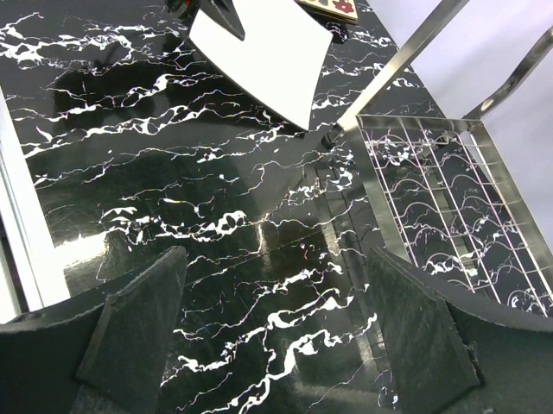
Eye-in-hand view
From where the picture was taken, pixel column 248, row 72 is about 46.1 cm away.
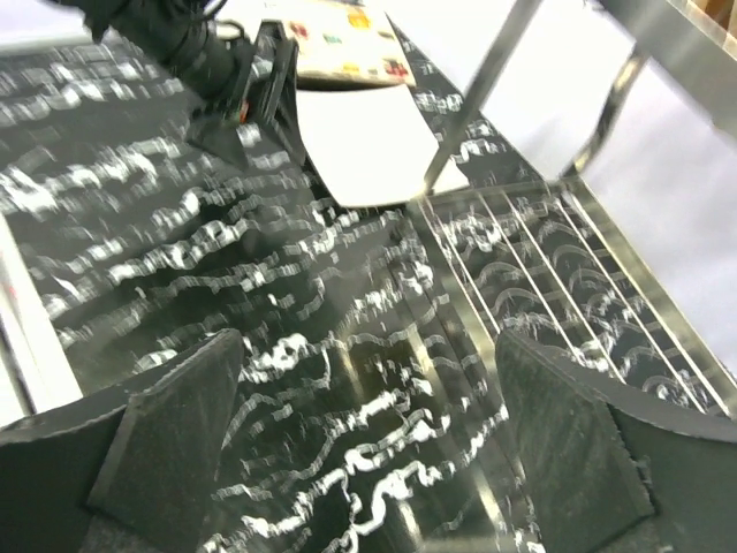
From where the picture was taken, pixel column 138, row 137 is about 56.0 cm away.
